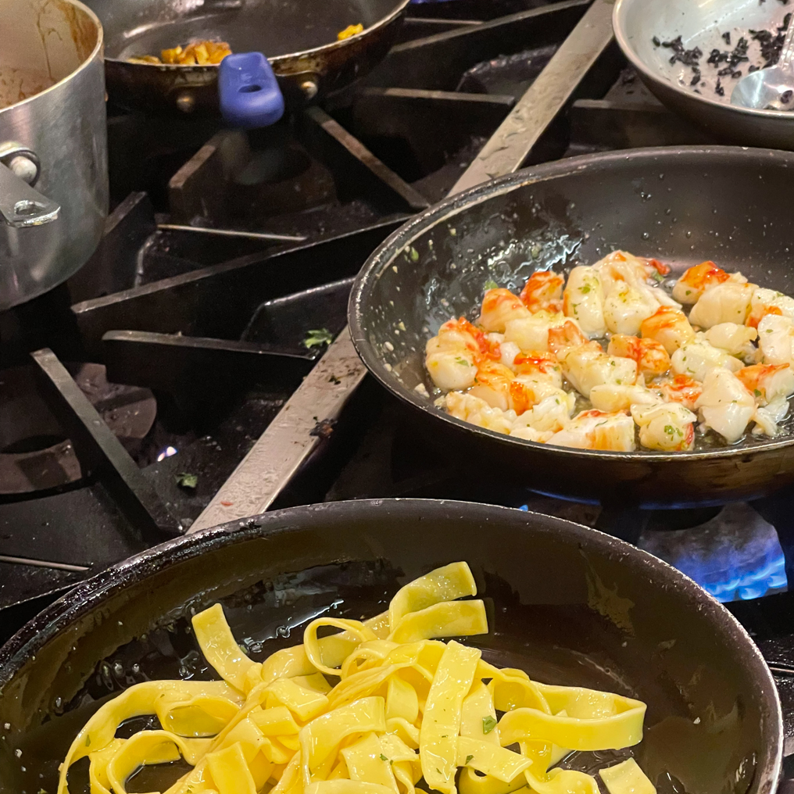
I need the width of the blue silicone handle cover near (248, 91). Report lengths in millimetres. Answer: 33 millimetres
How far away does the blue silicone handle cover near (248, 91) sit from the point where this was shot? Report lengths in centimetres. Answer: 90.9 centimetres
